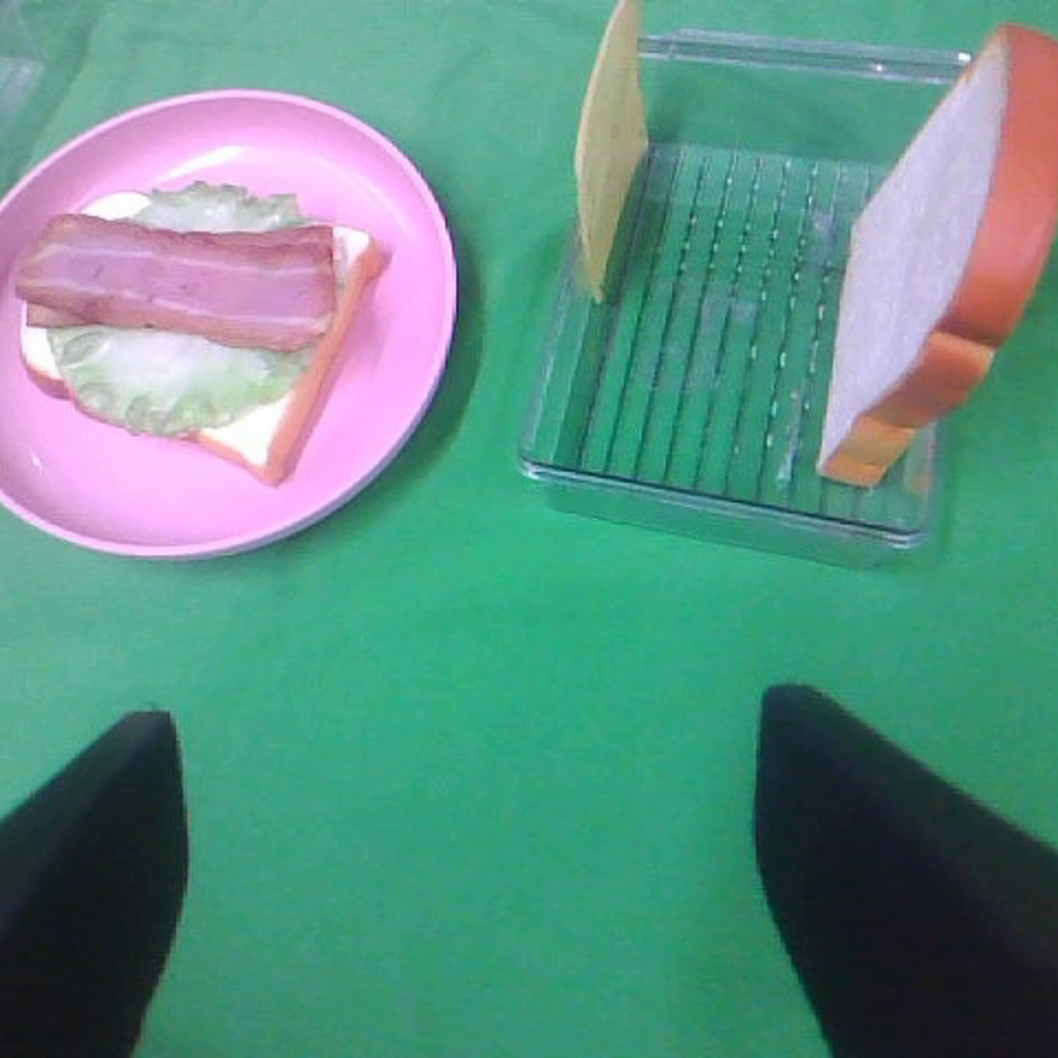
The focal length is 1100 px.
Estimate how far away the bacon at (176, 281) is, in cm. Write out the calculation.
Real size ≈ 13.1 cm
Edges: (19, 274), (336, 289)
Size in the image = √((336 − 19)² + (289 − 274)²) = 317 px
Depth = focal length × real size ÷ size in the image = 1100 × 13.1 ÷ 317 = 45.5 cm
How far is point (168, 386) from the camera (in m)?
0.421
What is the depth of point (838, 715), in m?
0.110
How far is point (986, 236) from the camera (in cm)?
28.2
